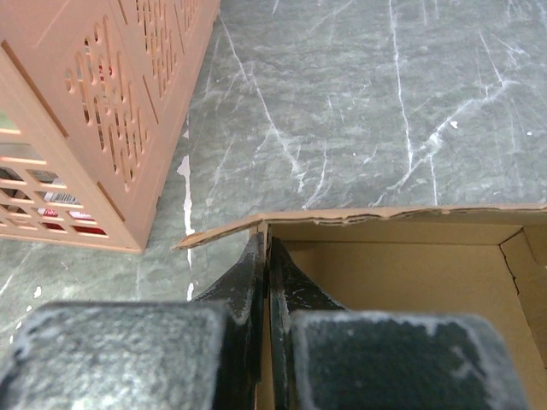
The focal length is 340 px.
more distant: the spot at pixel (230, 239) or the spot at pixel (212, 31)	spot at pixel (212, 31)
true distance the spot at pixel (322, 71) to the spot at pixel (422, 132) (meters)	0.122
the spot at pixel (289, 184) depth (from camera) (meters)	0.279
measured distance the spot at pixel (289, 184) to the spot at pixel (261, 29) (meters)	0.217
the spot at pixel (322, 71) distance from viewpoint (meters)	0.355
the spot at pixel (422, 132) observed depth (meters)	0.320
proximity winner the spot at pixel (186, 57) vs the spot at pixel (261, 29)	spot at pixel (186, 57)
